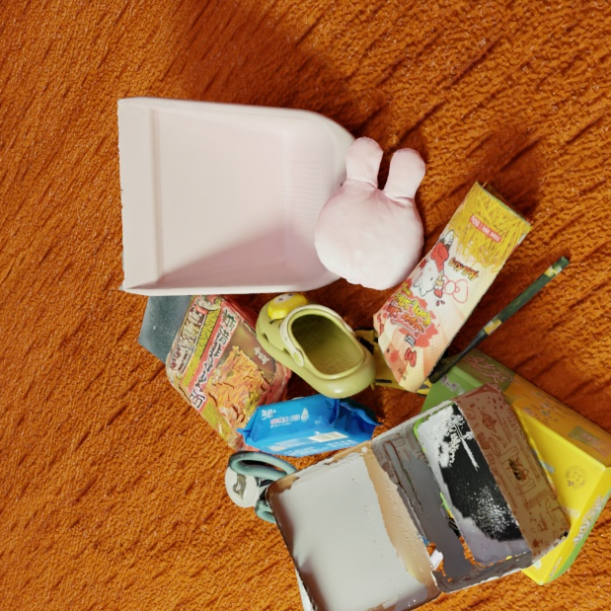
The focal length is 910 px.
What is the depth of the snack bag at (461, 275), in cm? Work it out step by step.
Edges: (502, 201), (387, 368)
Actual span: about 20.8 cm
Span in pixels = sqrt((502 - 387)^2 + (368 - 201)^2) = 203 px
Depth = focal length * actual span / span in pixels = 910 * 20.8 / 203 = 93.2 cm
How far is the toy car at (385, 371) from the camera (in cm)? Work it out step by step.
Edges: (354, 331), (427, 394)
Actual span: about 11.0 cm
Span in pixels = sqrt((427 - 354)^2 + (394 - 331)^2) = 96 px
Depth = focal length * actual span / span in pixels = 910 * 11.0 / 96 = 104.3 cm
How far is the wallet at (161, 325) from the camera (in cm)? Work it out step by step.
Edges: (190, 295), (164, 362)
Actual span: about 10.1 cm
Span in pixels = sqrt((190 - 164)^2 + (362 - 295)^2) = 72 px
Depth = focal length * actual span / span in pixels = 910 * 10.1 / 72 = 127.7 cm
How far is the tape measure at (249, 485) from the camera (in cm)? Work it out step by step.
Edges: (225, 469), (267, 487)
Actual span: about 6.1 cm
Span in pixels = sqrt((267 - 225)^2 + (487 - 469)^2) = 46 px
Depth = focal length * actual span / span in pixels = 910 * 6.1 / 46 = 120.7 cm
